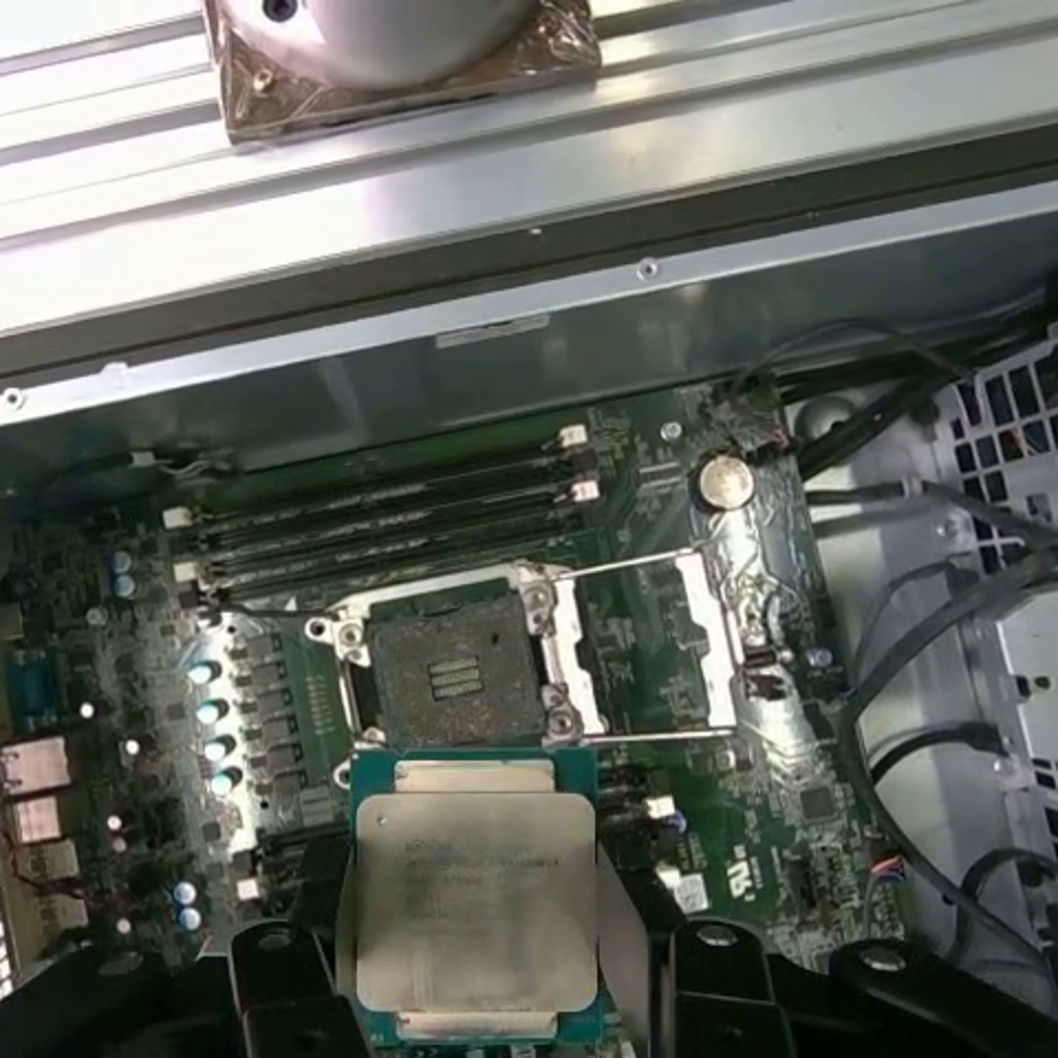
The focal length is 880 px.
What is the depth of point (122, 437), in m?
0.26
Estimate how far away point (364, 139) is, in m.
0.37
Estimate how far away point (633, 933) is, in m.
0.13
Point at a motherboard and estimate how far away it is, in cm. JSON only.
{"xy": [591, 574], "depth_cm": 32.8}
